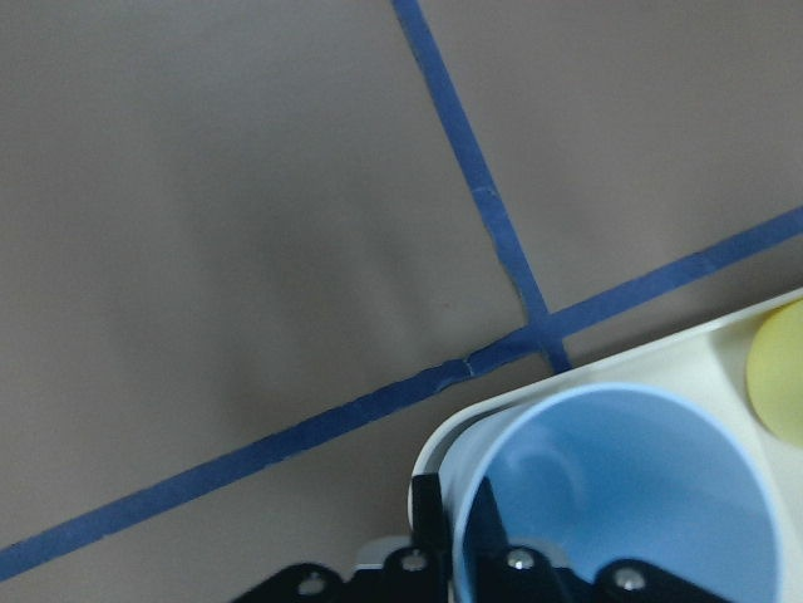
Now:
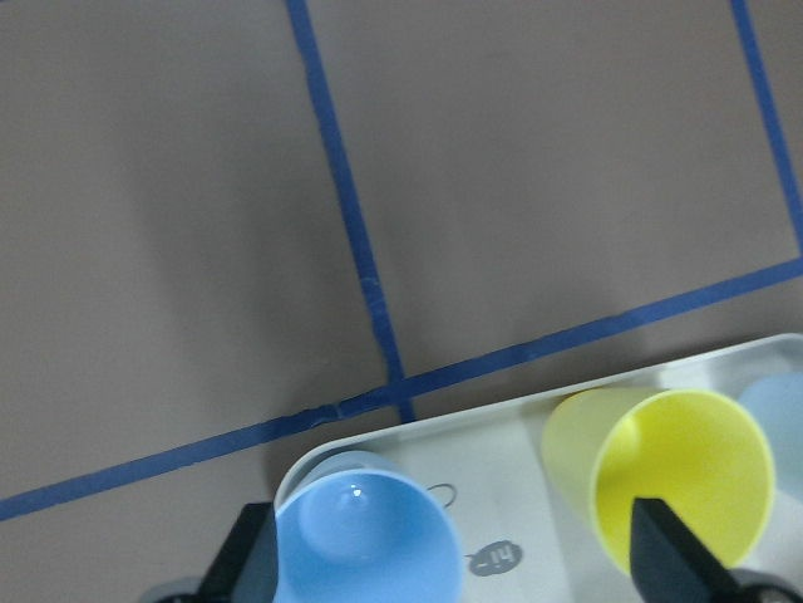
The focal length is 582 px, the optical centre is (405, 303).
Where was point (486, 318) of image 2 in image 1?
[643, 224]
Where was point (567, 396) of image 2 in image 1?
[770, 314]
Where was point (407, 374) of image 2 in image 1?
[552, 309]
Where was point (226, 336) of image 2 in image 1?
[308, 283]
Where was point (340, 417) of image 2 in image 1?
[473, 374]
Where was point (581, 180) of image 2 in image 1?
[736, 36]
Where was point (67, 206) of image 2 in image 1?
[81, 135]
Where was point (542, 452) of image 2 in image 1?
[752, 391]
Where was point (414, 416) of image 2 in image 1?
[570, 362]
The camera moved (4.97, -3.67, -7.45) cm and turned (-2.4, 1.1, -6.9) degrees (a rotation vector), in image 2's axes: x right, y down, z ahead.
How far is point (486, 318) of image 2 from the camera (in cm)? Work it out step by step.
In image 1: (643, 224)
Lens distortion: small
Without the rotation = (643, 224) rotated by (2.4, -1.1, 6.9) degrees = (641, 228)
Disparity in x = 641 − 486 = 155 px
Pixels from centre = 641 − 405 = 236 px
Depth = (focal length × move right − pixels from centre × move ahead) ÷ disparity = (582 × 4.97 − 236 × (-7.45)) ÷ 155 = (2892.54 − (-1758.2)) ÷ 155 = 4650.74 ÷ 155 = 30.0 cm
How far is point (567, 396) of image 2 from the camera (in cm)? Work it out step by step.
In image 1: (770, 314)
Lens distortion: small
Without the rotation = (770, 314) rotated by (2.4, -1.1, 6.9) degrees = (752, 332)
Disparity in x = 752 − 567 = 185 px
Pixels from centre = 752 − 405 = 347 px
Depth = (focal length × move right − pixels from centre × move ahead) ÷ disparity = (582 × 4.97 − 347 × (-7.45)) ÷ 185 = (2892.54 − (-2585.15)) ÷ 185 = 5477.69 ÷ 185 = 29.6 cm
